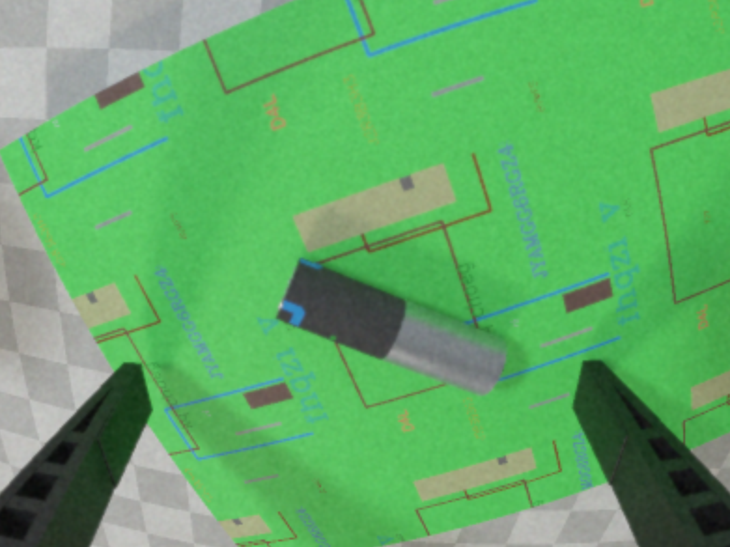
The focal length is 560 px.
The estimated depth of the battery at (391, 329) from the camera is 0.115m.
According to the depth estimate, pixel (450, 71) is 0.107m from the camera.
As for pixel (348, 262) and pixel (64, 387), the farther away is pixel (64, 387).
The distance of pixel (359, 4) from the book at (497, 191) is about 0.048m.
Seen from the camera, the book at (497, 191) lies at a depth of 0.117m.
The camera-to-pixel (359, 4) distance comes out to 0.102m.
